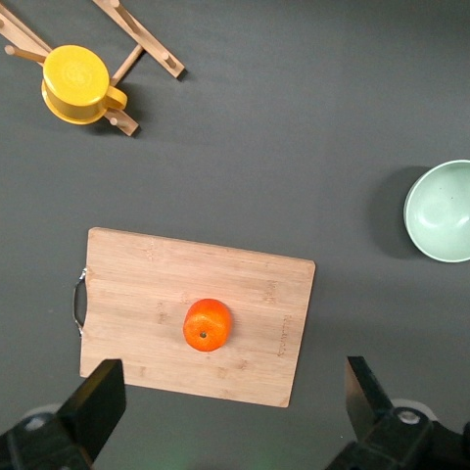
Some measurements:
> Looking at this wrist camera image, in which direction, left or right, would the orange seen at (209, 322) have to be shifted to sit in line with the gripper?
right
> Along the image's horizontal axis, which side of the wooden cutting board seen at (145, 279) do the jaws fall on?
right
